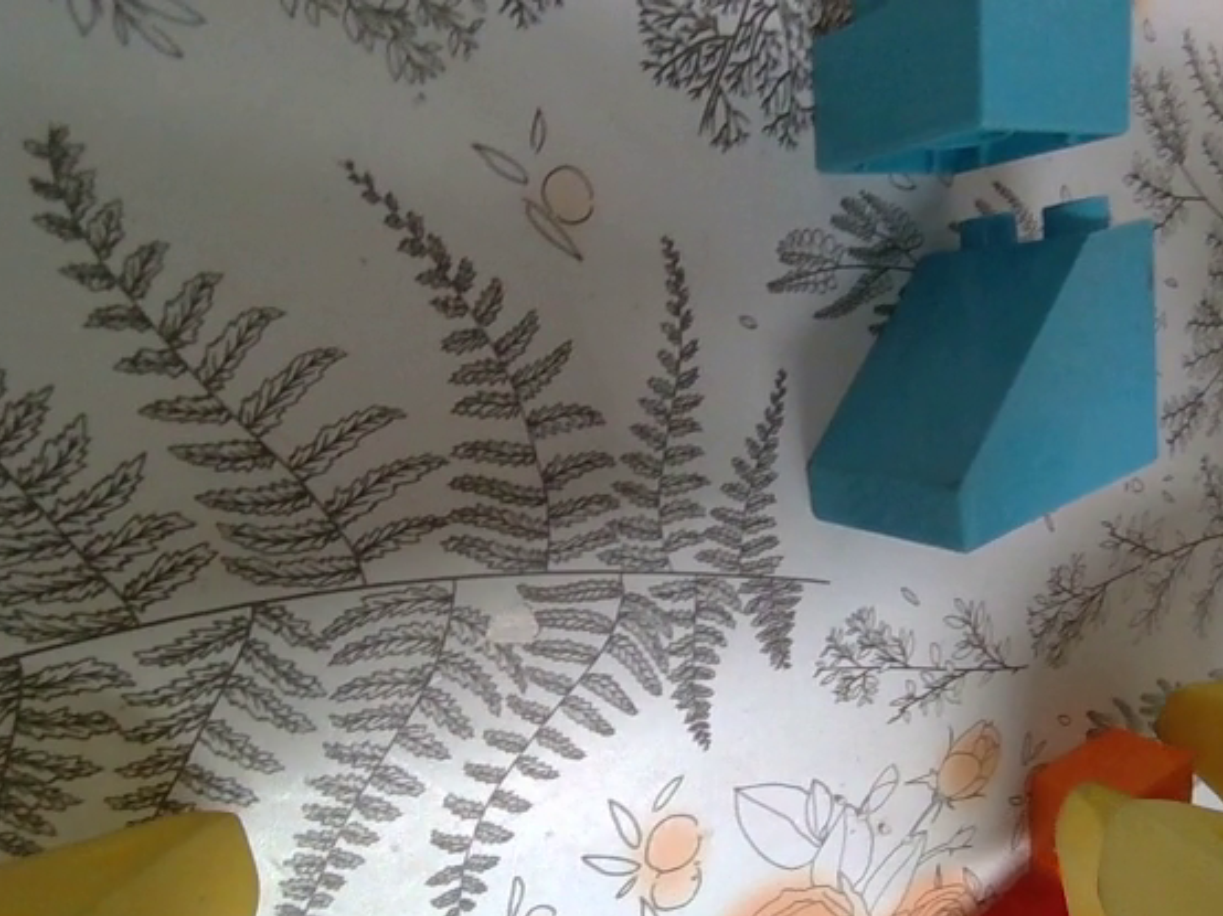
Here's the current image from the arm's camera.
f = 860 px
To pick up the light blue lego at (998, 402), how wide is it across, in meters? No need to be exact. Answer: Around 0.05 m
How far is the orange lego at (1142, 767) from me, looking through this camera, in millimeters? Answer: Around 187 mm
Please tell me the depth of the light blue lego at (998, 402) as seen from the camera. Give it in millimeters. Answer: Around 119 mm
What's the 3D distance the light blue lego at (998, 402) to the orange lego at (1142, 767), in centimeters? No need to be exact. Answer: Around 11 cm
